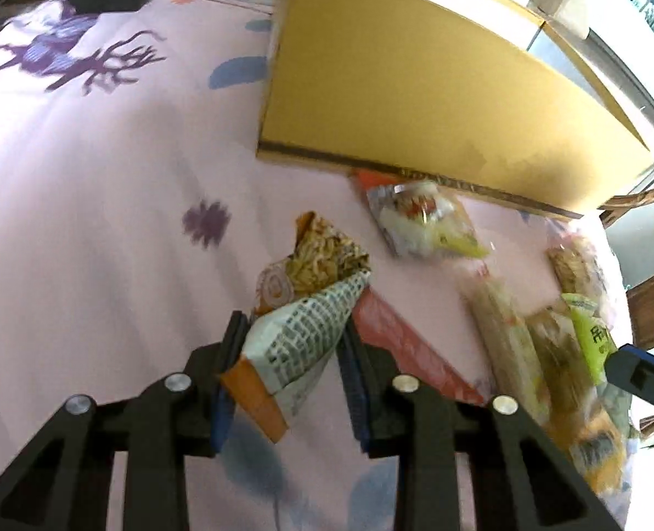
How far does the point at 149,242 lie from the point of view of this shot?
about 14.8 cm
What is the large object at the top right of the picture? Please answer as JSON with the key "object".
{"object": "yellow box"}
what is distance of the point at 253,291 to the camera
about 15.5 cm
What's the depth of the point @ 306,324 in this frame?
about 8.2 cm
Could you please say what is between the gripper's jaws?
A crumpled snack packet
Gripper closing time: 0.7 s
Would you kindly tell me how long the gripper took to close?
The gripper closing time was 0.7 s.
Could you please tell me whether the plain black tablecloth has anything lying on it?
The tablecloth is actually pale pinkish-white with a printed pattern, and there are several packets and a box on it.
